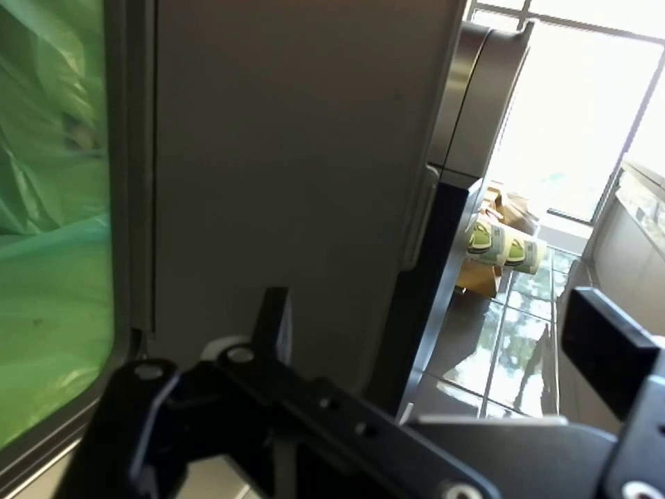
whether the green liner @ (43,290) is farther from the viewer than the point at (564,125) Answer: nope
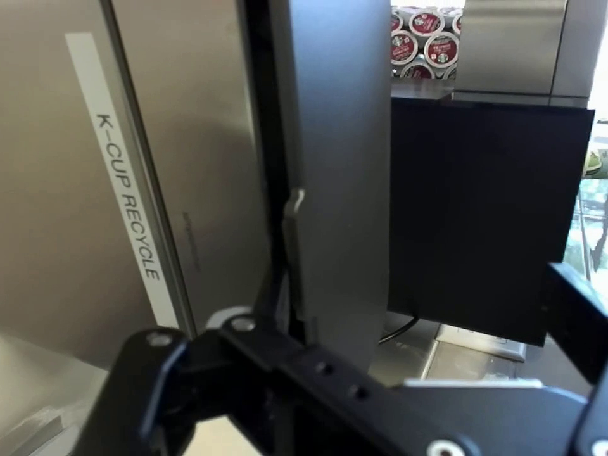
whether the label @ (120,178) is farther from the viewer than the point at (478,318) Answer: nope
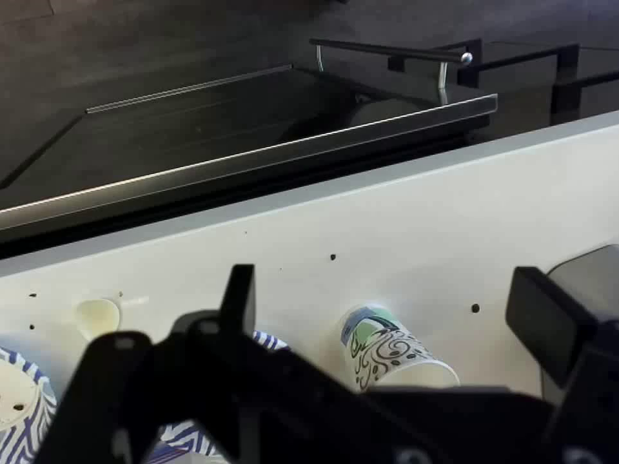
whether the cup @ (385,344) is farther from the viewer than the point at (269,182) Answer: nope
